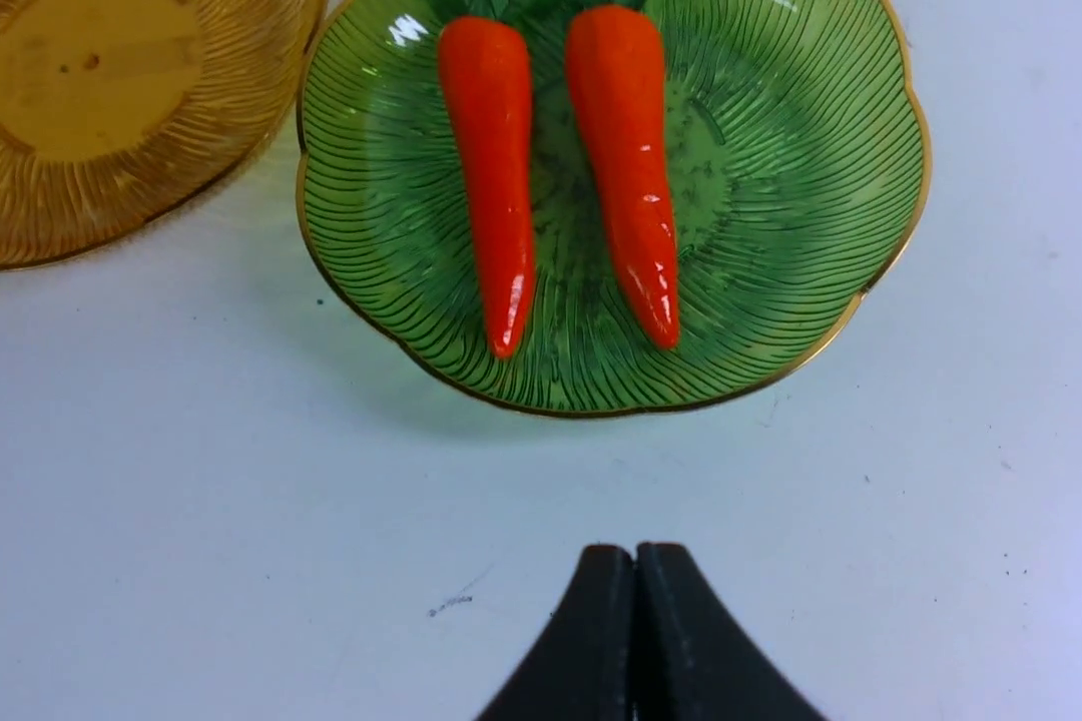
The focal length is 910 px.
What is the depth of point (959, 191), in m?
0.392
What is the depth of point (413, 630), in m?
0.342
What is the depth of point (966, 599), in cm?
33.8
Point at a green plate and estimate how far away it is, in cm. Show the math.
Position in the image: (795, 200)
Opposite edges: (298, 208), (922, 208)
Apparent size = 922 − 298 = 624 px
True size ≈ 23.9 cm
Distance from the camera = focal length × true size ÷ apparent size = 910 × 23.9 ÷ 624 = 34.9 cm
